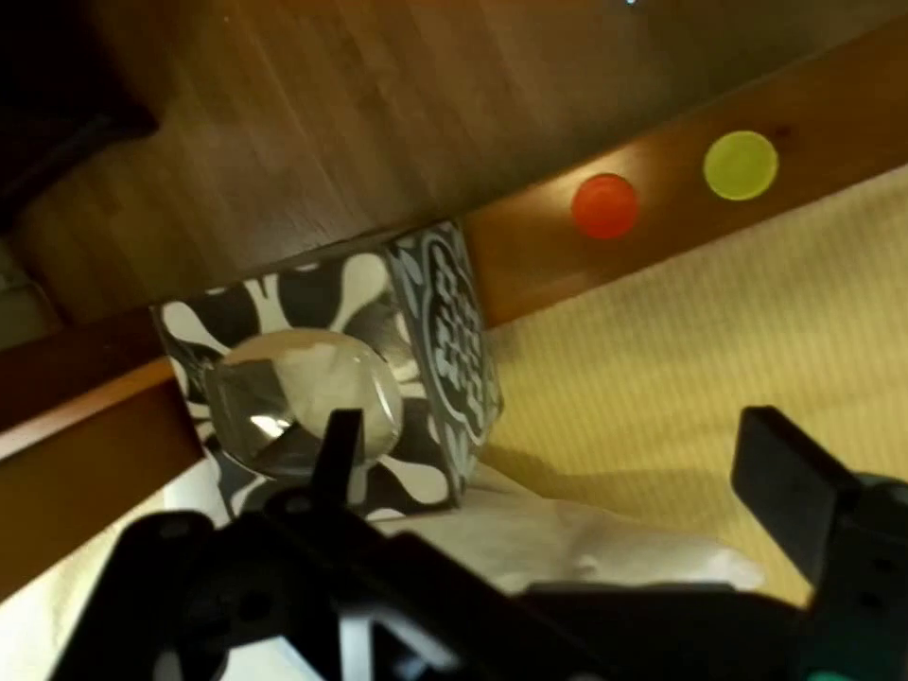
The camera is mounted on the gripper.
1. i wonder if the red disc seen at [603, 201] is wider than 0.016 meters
yes
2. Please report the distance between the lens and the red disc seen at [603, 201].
The depth is 353 millimeters.
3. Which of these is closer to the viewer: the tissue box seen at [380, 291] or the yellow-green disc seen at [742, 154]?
the tissue box
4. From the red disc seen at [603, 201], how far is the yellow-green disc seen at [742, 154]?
It's about 67 millimeters.
